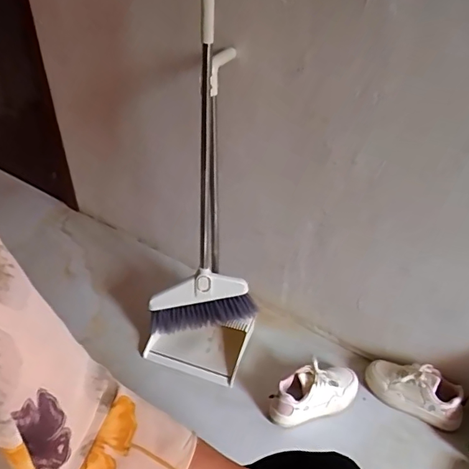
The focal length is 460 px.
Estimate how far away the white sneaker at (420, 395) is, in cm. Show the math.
Edge pixels: (367, 366), (463, 411)
Real span across the view ≈ 26.7 cm
Apparent span = √((463 − 367)² + (411 − 366)²) = 106 px
Distance = focal length × real span ÷ apparent span = 460 × 26.7 ÷ 106 = 115.9 cm
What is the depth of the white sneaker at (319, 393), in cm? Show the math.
Edge pixels: (268, 409), (358, 380)
Real span across the view ≈ 23.9 cm
Apparent span = √((358 − 268)² + (409 − 380)²) = 95 px
Distance = focal length × real span ÷ apparent span = 460 × 23.9 ÷ 95 = 115.7 cm
